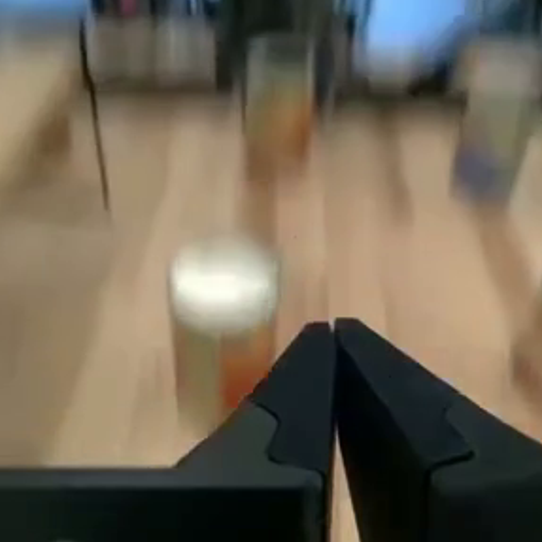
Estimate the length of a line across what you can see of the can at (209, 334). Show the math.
Actual size ≈ 5.6 cm
Edges: (174, 334), (274, 334)
Apparent size = 274 − 174 = 100 px
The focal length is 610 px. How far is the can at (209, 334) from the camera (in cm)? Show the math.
Depth = focal length × actual size / apparent size = 610 × 5.6 / 100 = 34.2 cm
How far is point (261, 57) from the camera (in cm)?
51.8
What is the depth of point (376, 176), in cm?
57.6
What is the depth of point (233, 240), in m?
0.502
